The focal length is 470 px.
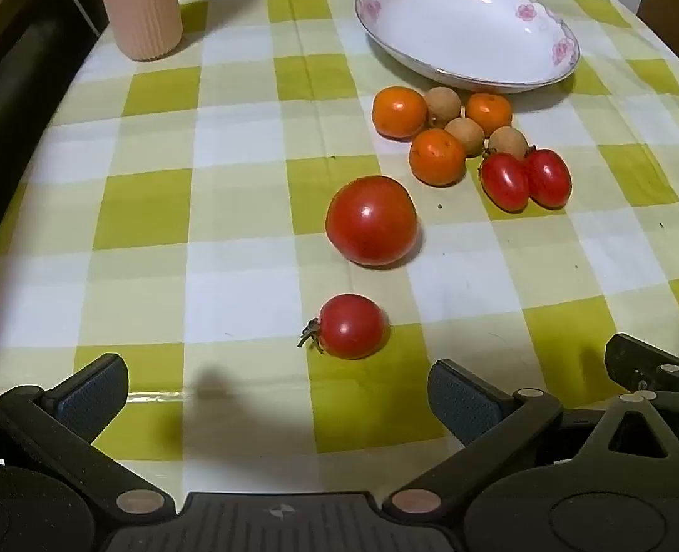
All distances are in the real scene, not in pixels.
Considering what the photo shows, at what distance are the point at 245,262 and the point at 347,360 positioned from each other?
0.07 metres

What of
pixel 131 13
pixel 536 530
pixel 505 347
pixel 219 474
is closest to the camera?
pixel 536 530

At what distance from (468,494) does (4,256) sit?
10.15 inches

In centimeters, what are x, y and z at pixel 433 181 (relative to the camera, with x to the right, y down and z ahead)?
(5.3, -5.2, 25.5)

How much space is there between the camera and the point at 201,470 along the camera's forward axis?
6.76 inches

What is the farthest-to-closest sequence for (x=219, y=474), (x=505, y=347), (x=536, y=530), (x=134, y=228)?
(x=134, y=228), (x=505, y=347), (x=219, y=474), (x=536, y=530)

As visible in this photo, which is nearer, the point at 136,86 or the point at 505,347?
the point at 505,347

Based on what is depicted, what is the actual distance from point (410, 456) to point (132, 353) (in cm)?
12.9

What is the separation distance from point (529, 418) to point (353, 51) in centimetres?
31.3

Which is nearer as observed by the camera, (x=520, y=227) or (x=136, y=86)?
(x=520, y=227)

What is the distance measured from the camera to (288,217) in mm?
243

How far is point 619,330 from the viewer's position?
0.711 feet

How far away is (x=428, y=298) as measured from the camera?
8.79 inches

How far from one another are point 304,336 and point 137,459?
8.9 centimetres

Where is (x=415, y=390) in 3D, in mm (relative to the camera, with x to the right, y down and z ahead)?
(33, 49, 198)

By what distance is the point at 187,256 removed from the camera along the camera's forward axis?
225 mm

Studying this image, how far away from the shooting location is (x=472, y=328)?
21.6 centimetres

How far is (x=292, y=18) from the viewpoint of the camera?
350 mm

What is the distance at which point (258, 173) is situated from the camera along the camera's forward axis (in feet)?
0.85

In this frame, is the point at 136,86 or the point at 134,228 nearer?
the point at 134,228

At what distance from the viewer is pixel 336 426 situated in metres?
0.19

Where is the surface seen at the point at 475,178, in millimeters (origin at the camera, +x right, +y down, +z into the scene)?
(82, -57, 267)

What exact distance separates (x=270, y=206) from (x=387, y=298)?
79 mm
